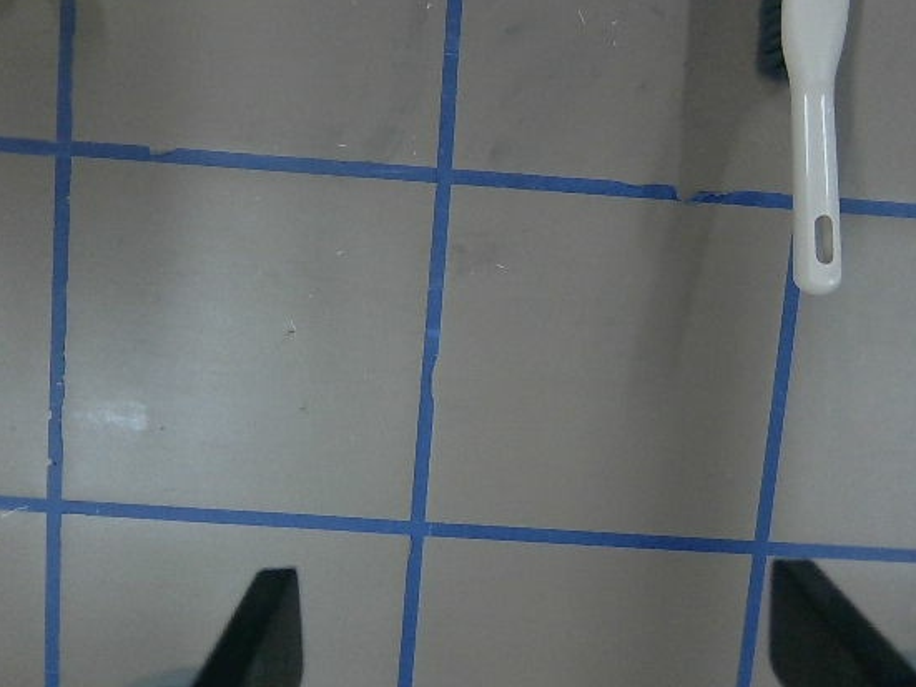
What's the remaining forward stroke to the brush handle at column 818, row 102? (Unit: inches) The along-axis distance from the fingertips to the brush handle at column 818, row 102 works out to 12.0 in.
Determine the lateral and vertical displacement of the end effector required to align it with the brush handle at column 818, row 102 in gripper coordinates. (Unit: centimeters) The alignment correction needed for the brush handle at column 818, row 102 in the gripper's frame is 18.6 cm right and 14.4 cm up.
